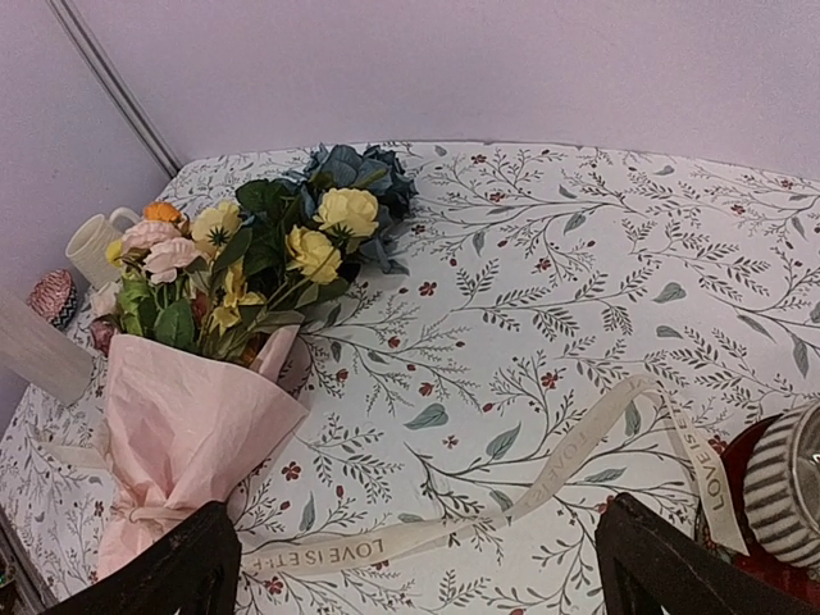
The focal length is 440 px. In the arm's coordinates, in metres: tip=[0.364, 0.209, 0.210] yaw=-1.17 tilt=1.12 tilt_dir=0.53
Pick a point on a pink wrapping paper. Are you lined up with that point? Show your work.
Pink wrapping paper: pixel (195, 422)
Going straight down, the gripper lands at: (500, 565)
Error right in the image ≈ -0.212 m
Error up in the image ≈ 0.101 m
Image right, in the arm's axes = (cos(yaw), sin(yaw)) = (cos(-1.17), sin(-1.17)) = (0.390, -0.921)
Image up, in the arm's axes = (-sin(yaw), cos(yaw)) = (0.921, 0.390)
Move = error right * image right + error up * image up = -0.212 * (0.390, -0.921) + 0.101 * (0.921, 0.390) = (0.010, 0.235) m
New position = tip + move = (0.364, 0.209) + (0.010, 0.235) = (0.374, 0.444) m
Distance to move = sqrt(0.010^2 + 0.235^2) = 0.235 m
Lined up (within 0.02 m)? 0.235 >= 0.02, so no
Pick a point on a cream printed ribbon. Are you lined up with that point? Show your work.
Cream printed ribbon: pixel (397, 541)
Going straight down, the gripper lands at: (500, 565)
Error right in the image ≈ -0.070 m
Error up in the image ≈ 0.023 m
Image right, in the arm's axes = (cos(yaw), sin(yaw)) = (cos(-1.17), sin(-1.17)) = (0.390, -0.921)
Image up, in the arm's axes = (-sin(yaw), cos(yaw)) = (0.921, 0.390)
Move = error right * image right + error up * image up = -0.070 * (0.390, -0.921) + 0.023 * (0.921, 0.390) = (-0.006, 0.073) m
New position = tip + move = (0.364, 0.209) + (-0.006, 0.073) = (0.358, 0.282) m
Distance to move = sqrt((-0.006)^2 + 0.073^2) = 0.073 m
Lined up (within 0.02 m)? 0.073 >= 0.02, so no
